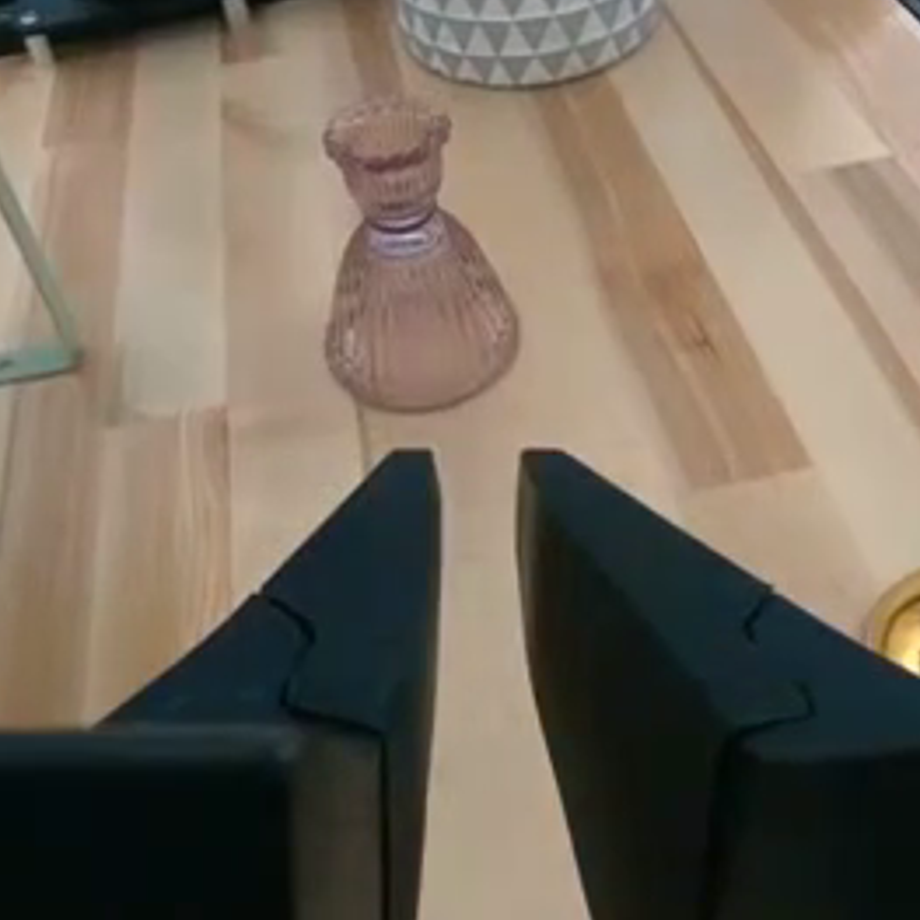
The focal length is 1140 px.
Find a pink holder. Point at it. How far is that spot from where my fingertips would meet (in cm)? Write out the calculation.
Where the fingertips would meet: pixel (483, 512), depth ≈ 11.0 cm
Pink holder: pixel (414, 267), depth ≈ 37.4 cm
Ahead = object depth - fingertip depth = 37.4 - 11.0 = 26.4 cm
Right of the fingertips ≈ 0.2 cm
Down from the fingertips ≈ -3.4 cm
Total distance = √(ahead² + right² + down²) = √(26.4² + 0.2² + (-3.4)²) = 26.6 cm
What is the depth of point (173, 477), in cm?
38.0
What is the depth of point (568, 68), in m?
0.512
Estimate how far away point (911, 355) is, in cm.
36.8
